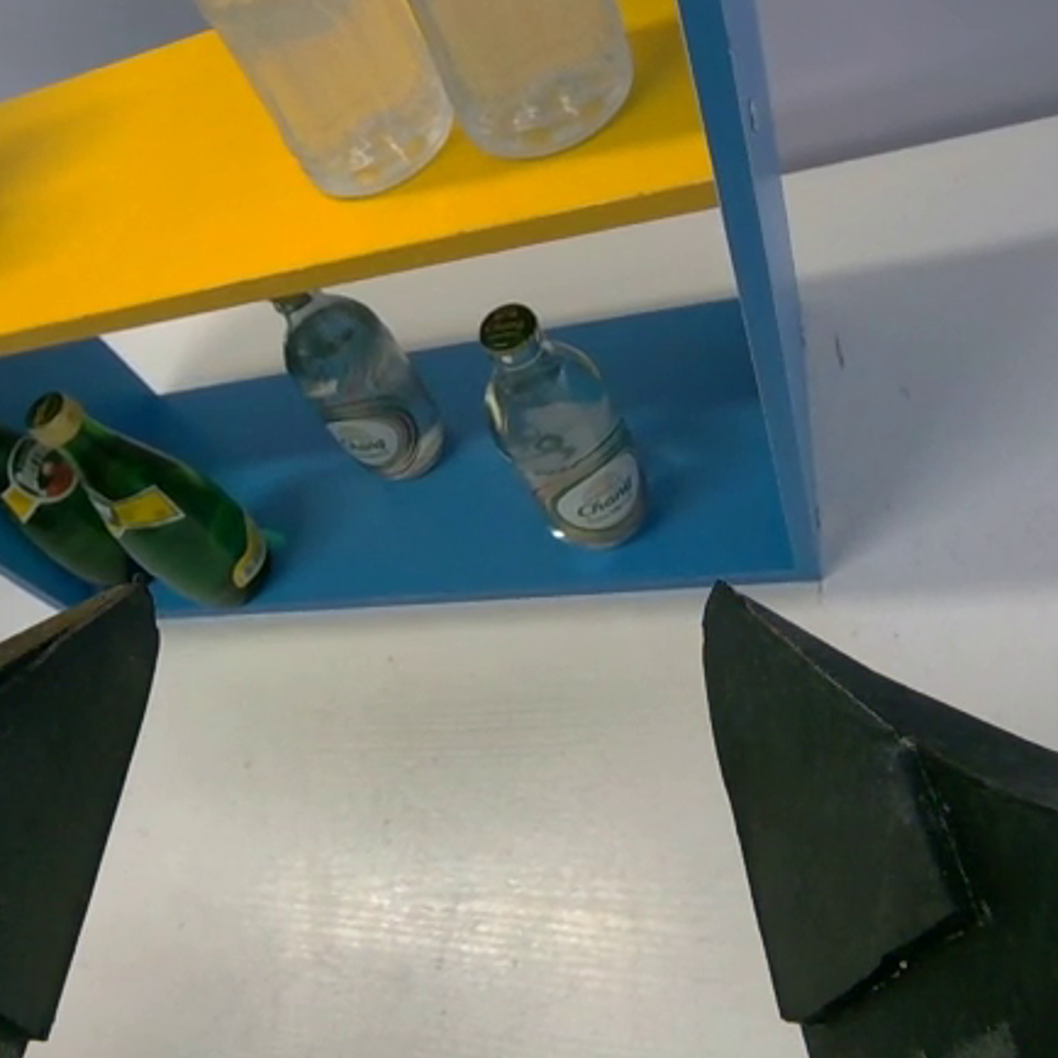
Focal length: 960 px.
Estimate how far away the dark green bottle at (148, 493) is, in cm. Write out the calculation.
Physical size ≈ 5.4 cm
Edges: (113, 533), (176, 462)
Size in the image = √((176 − 113)² + (533 − 462)²) = 95 px
Distance = focal length × physical size / size in the image = 960 × 5.4 / 95 = 54.6 cm
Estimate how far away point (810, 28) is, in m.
0.595
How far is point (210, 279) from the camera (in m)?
0.369
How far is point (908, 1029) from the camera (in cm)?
7.9
